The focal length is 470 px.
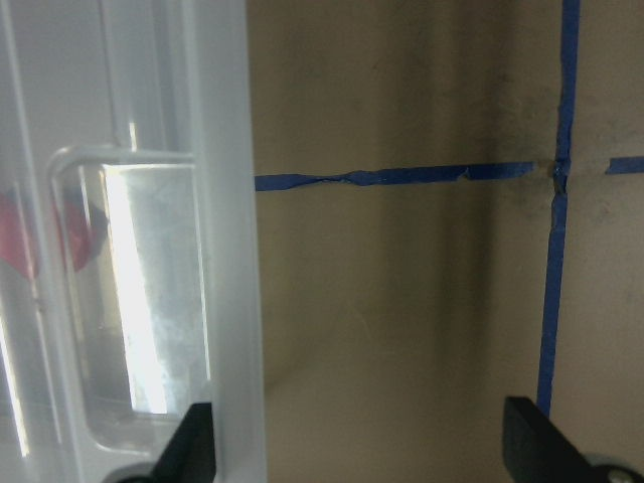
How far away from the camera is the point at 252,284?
134 millimetres

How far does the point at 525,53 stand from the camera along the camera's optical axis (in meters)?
0.280

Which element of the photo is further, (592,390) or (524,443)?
(592,390)

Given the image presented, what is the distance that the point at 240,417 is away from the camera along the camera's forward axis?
140mm

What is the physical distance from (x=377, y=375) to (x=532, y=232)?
0.146 metres

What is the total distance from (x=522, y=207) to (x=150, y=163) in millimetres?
231

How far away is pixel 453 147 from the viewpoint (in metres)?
0.296

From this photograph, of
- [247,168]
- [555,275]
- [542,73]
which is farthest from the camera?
[555,275]

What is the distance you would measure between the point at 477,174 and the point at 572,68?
3.22 inches

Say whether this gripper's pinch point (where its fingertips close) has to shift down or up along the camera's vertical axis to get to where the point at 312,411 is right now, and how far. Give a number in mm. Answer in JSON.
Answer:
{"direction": "down", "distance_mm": 69}

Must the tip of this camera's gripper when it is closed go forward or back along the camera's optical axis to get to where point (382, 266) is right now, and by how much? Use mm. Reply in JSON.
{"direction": "forward", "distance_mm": 158}

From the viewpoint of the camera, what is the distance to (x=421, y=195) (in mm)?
305

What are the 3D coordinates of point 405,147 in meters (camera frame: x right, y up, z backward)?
(0.051, 0.060, -0.298)

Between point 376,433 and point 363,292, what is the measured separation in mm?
113

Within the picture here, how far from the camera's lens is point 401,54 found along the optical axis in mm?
284

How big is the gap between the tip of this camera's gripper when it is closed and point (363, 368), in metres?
0.183

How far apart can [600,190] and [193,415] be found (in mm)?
282

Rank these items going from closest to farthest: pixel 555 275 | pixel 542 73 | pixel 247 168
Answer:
pixel 247 168
pixel 542 73
pixel 555 275

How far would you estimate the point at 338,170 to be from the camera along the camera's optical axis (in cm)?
30.3

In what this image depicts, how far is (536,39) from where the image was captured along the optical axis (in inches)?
10.93

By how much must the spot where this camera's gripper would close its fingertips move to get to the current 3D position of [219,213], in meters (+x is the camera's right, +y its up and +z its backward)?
(-0.041, 0.065, 0.031)

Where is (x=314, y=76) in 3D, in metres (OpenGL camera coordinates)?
(-0.006, 0.102, -0.290)

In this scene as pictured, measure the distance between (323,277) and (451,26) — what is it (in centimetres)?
17.6

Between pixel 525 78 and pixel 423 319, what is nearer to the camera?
pixel 525 78

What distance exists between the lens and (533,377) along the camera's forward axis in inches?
13.16

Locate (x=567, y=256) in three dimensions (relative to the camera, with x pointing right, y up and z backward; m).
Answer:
(0.161, -0.010, -0.311)
